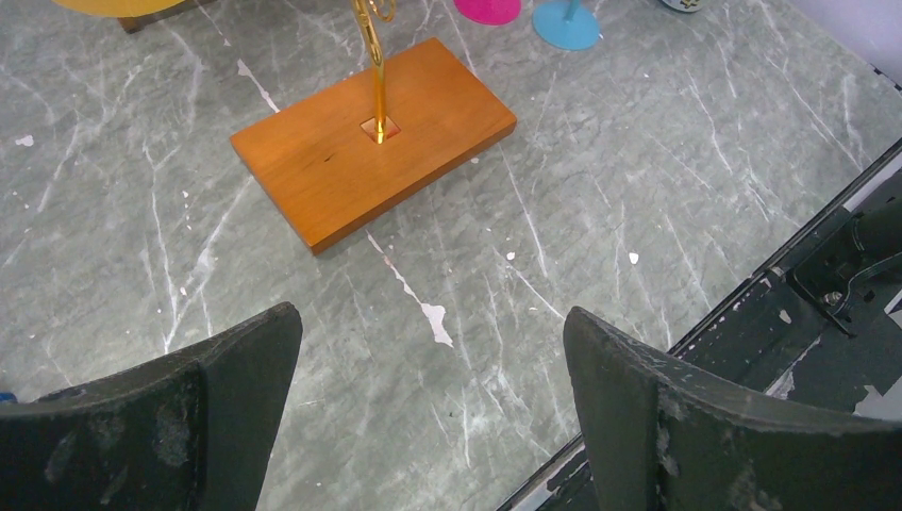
Q1. is the gold pole at 365,20 more right than the gripper fingers
Write 1 for yes and 0 for no.
A1. 0

Q2. Robot, how far forward along the tool axis is the gold pole at 365,20 from your fingertips, in millimeters?
A2. 231 mm

